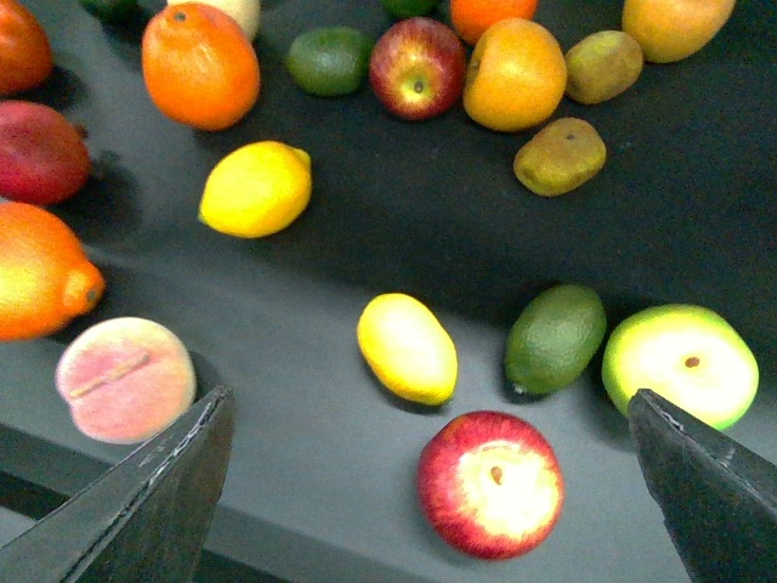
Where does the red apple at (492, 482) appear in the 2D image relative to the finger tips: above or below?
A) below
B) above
A

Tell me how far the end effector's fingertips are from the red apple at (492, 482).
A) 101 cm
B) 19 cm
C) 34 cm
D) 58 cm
B

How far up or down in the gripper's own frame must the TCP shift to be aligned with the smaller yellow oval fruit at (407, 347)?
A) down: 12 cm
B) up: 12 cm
A

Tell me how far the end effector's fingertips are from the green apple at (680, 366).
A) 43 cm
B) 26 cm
B

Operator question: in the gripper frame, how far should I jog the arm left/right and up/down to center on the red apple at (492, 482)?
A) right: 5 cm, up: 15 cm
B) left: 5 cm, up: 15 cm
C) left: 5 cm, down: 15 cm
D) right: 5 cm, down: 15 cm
D

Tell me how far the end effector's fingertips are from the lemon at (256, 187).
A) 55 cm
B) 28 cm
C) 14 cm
B

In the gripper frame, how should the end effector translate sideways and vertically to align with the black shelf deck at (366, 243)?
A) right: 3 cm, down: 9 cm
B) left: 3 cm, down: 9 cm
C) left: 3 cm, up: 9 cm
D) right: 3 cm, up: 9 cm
B

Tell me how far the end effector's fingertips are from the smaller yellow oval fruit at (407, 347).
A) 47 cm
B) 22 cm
B

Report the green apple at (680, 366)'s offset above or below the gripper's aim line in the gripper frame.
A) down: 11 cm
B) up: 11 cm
A

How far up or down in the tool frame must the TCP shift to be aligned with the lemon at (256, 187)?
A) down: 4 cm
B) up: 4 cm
A

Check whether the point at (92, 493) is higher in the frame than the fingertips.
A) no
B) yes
A

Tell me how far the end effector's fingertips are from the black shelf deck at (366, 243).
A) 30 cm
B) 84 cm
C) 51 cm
A

